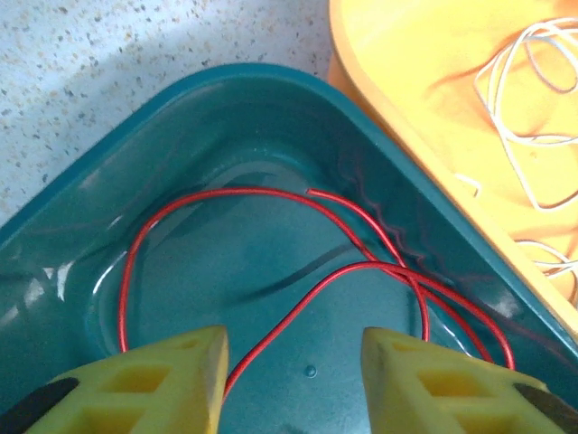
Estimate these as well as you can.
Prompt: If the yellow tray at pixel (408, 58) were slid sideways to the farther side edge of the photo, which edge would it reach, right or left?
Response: left

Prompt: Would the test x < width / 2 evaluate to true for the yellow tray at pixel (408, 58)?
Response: no

